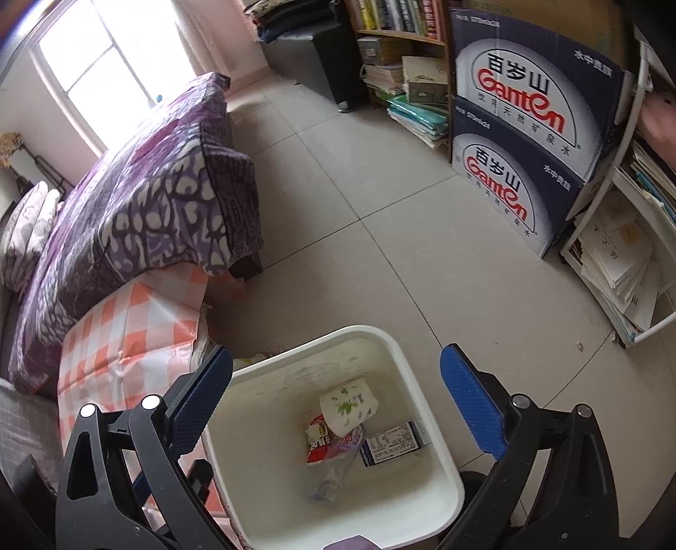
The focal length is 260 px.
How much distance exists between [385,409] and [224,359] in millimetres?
368

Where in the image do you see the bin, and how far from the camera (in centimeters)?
[380, 479], 33.2 centimeters

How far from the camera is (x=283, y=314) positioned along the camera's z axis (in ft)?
1.899

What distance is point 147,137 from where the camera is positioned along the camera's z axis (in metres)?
0.583

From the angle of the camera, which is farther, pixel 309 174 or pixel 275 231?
pixel 309 174

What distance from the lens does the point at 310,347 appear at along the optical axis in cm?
24.4

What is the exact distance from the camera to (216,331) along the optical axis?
59.9cm

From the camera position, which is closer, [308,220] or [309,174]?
[308,220]

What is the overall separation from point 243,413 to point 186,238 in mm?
296

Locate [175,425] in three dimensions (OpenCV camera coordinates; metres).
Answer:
(-0.050, 0.046, 0.058)

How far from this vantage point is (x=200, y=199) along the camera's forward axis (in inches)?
15.44

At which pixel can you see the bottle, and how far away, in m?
(338, 465), 0.356 m

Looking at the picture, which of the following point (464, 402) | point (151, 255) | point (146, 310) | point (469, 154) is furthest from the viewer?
point (469, 154)

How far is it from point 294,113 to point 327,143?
0.424m

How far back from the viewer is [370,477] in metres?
0.338

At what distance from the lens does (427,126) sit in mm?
604

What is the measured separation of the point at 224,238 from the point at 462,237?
1.689 ft

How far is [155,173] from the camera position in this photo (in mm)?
372

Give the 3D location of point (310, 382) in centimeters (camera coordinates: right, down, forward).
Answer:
(-3.7, 14.2, 33.1)
